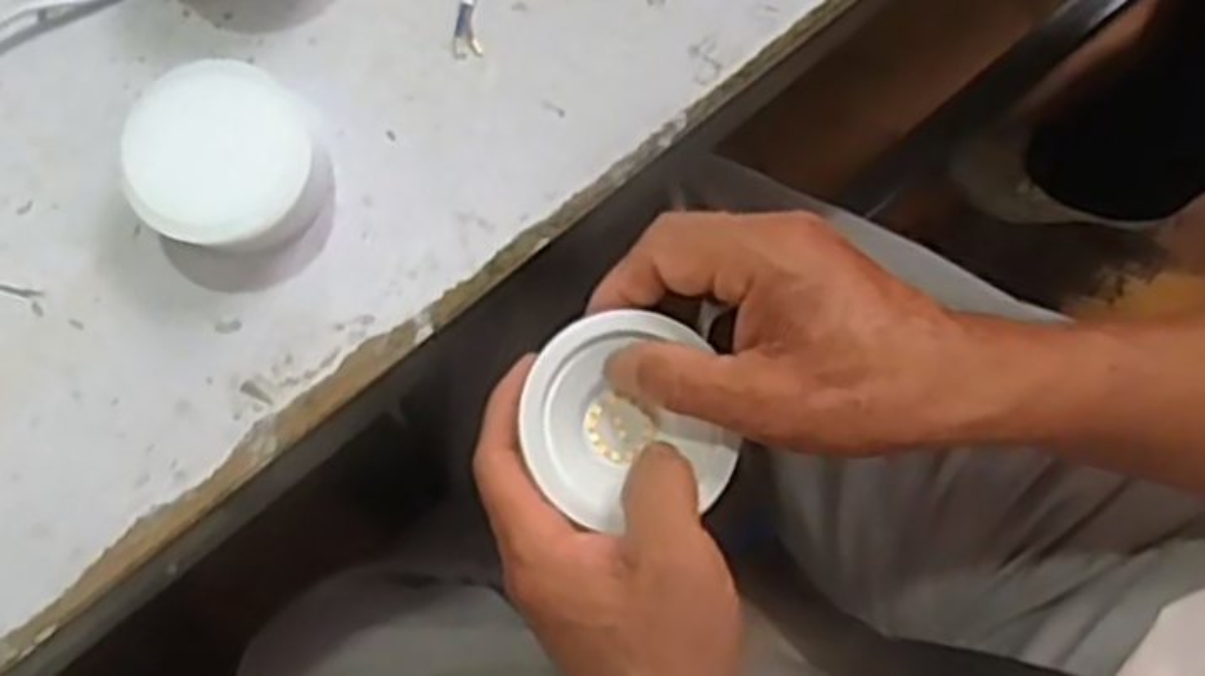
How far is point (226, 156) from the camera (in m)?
0.383
